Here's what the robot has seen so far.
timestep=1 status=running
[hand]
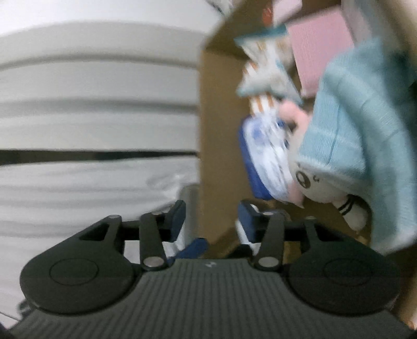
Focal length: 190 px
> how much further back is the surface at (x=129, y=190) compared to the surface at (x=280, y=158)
80.7 cm.
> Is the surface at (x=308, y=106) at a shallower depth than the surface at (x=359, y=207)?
No.
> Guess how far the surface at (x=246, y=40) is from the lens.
25.3 cm.
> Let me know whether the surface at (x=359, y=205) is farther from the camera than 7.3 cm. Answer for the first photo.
Yes.
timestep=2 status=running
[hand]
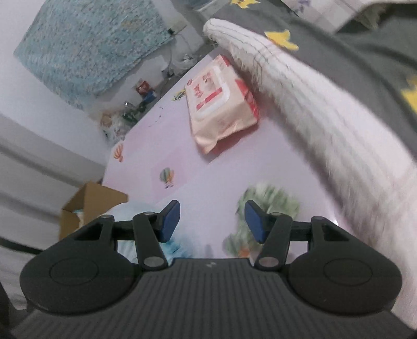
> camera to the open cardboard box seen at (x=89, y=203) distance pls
36.0 cm.
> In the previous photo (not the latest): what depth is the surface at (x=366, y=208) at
15.2 cm.
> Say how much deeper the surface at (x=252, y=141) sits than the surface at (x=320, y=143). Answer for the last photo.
9.2 cm.
